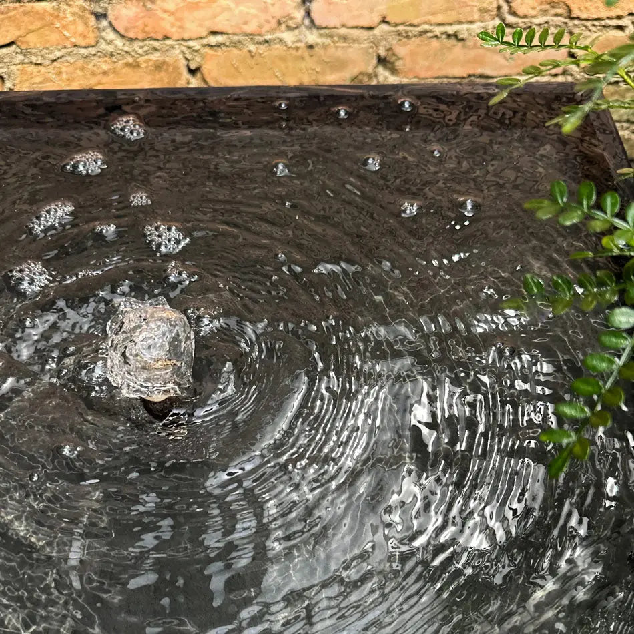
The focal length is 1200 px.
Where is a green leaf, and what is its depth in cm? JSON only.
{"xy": [557, 436], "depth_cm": 79.1}
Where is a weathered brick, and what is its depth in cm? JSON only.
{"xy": [103, 74], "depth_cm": 149.7}
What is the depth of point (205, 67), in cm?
149.5
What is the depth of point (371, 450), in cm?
87.3
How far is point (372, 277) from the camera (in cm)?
98.1
